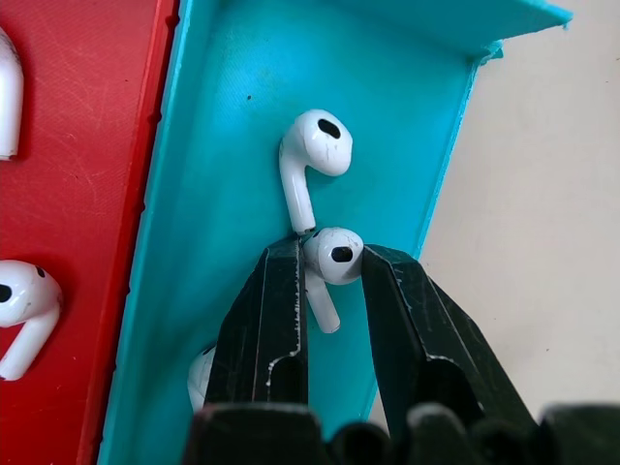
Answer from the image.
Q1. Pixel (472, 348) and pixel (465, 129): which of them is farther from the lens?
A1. pixel (465, 129)

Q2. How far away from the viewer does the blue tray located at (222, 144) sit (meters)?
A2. 0.092m

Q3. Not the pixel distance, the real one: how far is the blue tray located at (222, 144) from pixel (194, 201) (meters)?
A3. 0.015m

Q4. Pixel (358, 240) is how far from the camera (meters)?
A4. 0.093m

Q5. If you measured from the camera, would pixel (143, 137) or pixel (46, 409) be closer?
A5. pixel (143, 137)

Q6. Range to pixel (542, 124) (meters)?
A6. 0.110m

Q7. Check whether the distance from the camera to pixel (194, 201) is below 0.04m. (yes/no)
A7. no

